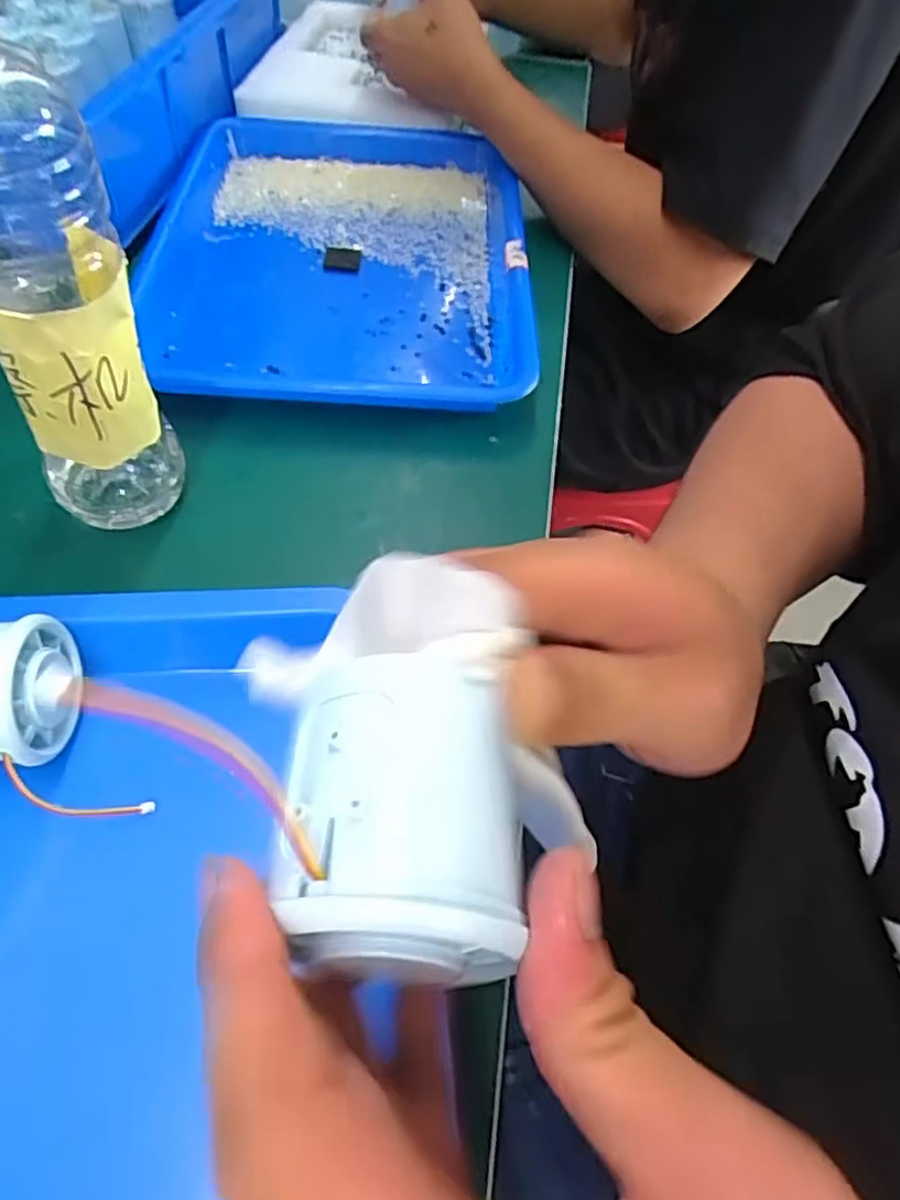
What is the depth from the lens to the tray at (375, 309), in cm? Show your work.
Opposite edges: (133, 280), (531, 280)
Real span parallel to the image plane ≈ 28.5 cm
Apparent span = 531 - 133 = 398 px
Focal length ≈ 690 px
Depth = focal length * real span / apparent span = 690 * 28.5 / 398 = 49.4 cm
